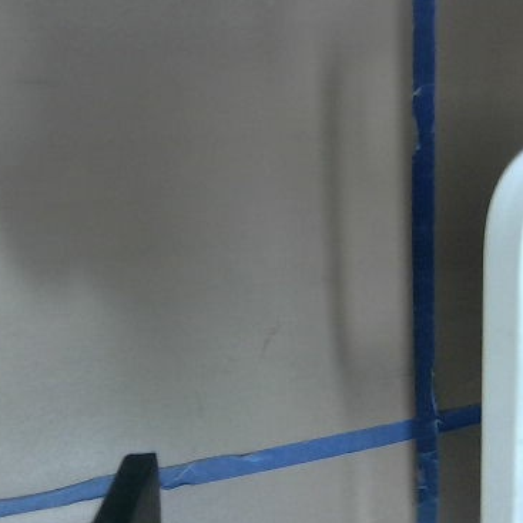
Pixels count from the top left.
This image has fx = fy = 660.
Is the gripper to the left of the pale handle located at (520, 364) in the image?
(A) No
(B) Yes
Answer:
(B)
